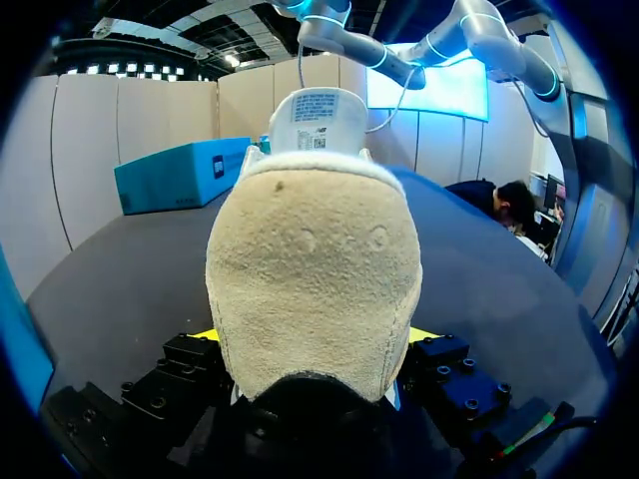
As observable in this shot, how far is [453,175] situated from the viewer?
168.7 cm

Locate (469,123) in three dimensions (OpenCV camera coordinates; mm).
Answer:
(1568, -1249, 1477)

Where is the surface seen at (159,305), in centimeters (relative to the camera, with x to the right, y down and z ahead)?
(-14.9, 5.8, 15.3)

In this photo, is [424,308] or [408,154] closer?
[424,308]

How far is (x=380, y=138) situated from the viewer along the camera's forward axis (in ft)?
6.077

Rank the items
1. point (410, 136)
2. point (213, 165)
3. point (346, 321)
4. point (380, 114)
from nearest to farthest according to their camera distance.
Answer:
point (346, 321), point (213, 165), point (380, 114), point (410, 136)

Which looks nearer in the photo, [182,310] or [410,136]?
[182,310]

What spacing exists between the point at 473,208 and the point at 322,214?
53.6 centimetres

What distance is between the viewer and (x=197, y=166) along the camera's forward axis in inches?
14.17

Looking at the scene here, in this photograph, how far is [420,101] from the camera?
121.7cm

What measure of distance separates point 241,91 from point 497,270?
289.7 cm

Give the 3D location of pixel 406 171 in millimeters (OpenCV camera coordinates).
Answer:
(382, -314, 808)

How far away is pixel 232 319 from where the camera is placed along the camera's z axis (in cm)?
5.5

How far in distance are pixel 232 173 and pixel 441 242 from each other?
1.755ft

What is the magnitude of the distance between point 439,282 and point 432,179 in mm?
2100

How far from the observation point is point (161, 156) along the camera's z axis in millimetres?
329

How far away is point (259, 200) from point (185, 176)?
0.428 meters

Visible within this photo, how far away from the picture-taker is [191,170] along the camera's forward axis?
0.354 meters

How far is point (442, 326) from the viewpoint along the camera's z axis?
0.138 m

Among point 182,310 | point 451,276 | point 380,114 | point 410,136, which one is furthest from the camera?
point 410,136

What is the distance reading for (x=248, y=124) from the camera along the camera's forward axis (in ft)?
7.200

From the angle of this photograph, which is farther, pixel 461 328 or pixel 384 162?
pixel 384 162

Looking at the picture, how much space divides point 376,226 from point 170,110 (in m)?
2.731
